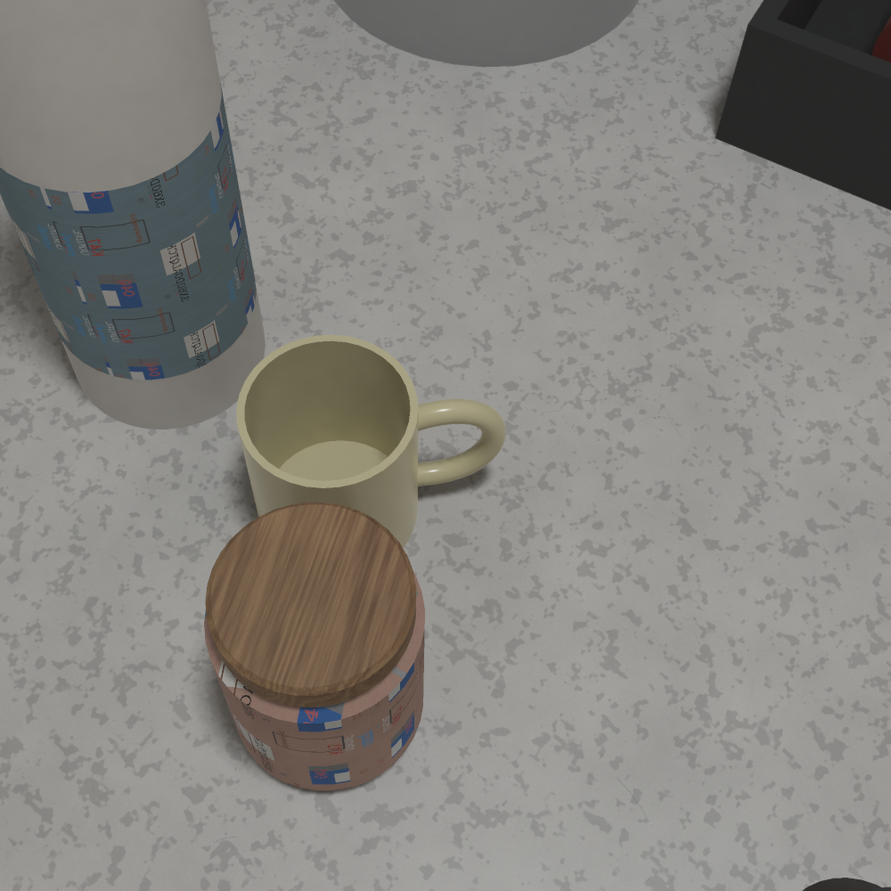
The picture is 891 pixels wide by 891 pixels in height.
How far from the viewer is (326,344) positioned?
491 millimetres

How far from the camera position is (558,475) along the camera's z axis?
55.3cm

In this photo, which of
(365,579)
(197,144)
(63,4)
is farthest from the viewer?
(197,144)

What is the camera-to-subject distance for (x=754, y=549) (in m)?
0.536

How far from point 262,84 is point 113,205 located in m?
0.263

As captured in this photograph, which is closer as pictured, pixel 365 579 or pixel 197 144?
pixel 365 579

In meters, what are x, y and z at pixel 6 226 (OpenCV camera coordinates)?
(-0.217, -0.108, 0.618)

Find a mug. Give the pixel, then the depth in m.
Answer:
(349, 431), 0.548 m

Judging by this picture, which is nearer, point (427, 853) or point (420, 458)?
point (427, 853)

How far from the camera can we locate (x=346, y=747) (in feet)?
1.415

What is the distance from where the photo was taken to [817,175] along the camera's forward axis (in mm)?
643

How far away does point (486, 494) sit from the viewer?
547 millimetres

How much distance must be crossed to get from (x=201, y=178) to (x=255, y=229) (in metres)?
0.170

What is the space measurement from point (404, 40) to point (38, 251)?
0.952 feet

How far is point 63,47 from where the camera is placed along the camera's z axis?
14.73 inches

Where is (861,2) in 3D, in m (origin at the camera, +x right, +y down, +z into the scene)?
(0.236, -0.252, 0.711)

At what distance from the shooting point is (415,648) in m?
0.417

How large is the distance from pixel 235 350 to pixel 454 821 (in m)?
0.217
